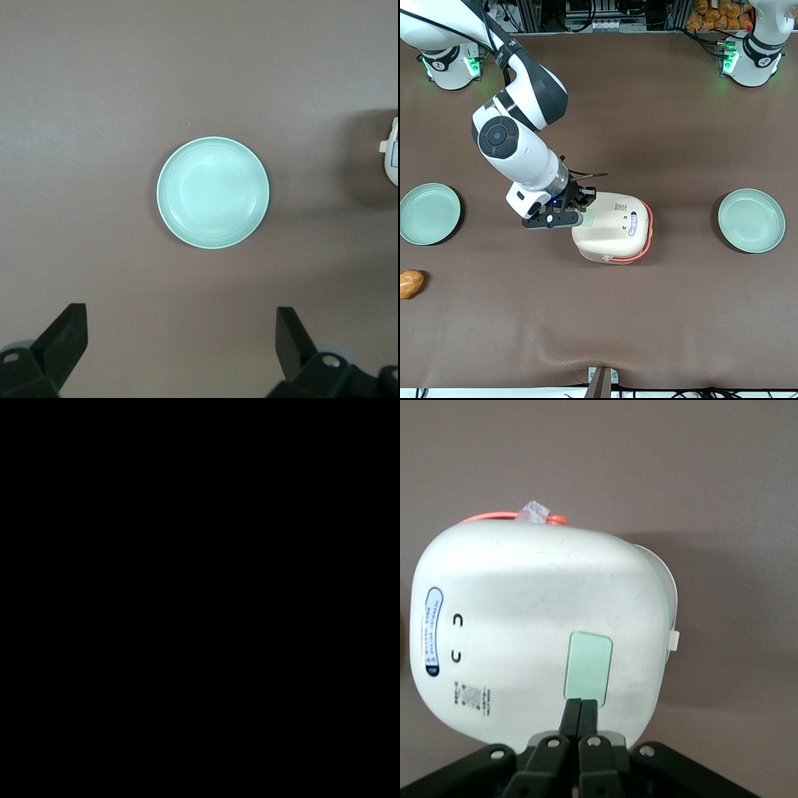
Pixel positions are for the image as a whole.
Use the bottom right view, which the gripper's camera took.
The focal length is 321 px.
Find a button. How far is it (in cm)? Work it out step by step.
Position in the image: (587, 665)
Opposite edges: (567, 665), (609, 671)
Size in the image = sqrt((609 - 567)^2 + (671 - 665)^2) = 42 px
Actual size ≈ 2.6 cm
Distance from the camera = focal length * actual size / size in the image = 321 * 2.6 / 42 = 19.9 cm
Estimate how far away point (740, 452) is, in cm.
31.8
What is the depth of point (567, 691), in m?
0.194
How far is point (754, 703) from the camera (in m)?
0.339
